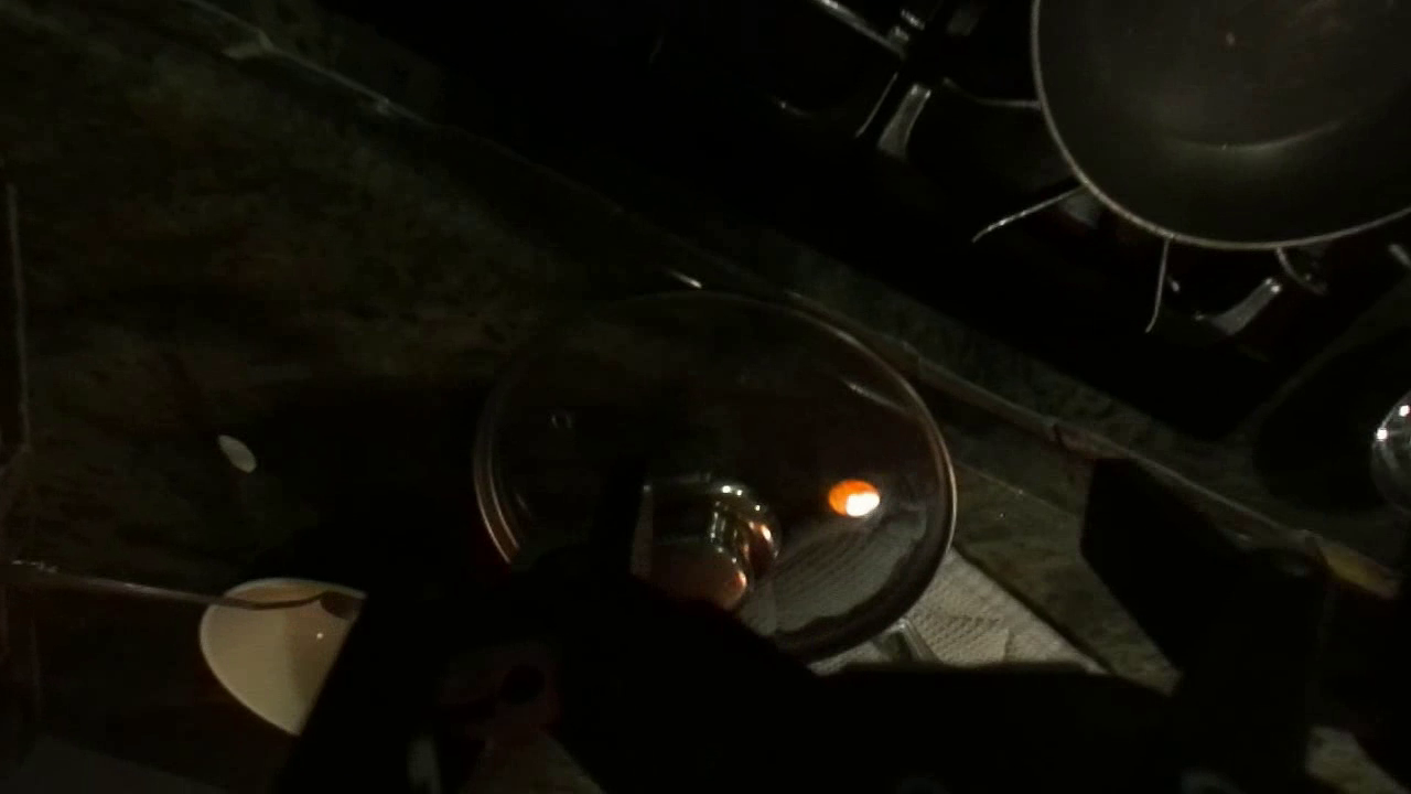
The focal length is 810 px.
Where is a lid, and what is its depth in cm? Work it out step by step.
Position in the image: (702, 387)
Opposite edges: (498, 385), (951, 532)
Apparent size = √((951 - 498)² + (532 - 385)²) = 476 px
Actual size ≈ 18.7 cm
Depth = focal length · actual size / apparent size = 810 · 18.7 / 476 = 31.8 cm
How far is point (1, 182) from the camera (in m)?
0.293
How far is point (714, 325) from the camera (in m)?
0.297
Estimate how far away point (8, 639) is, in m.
0.447
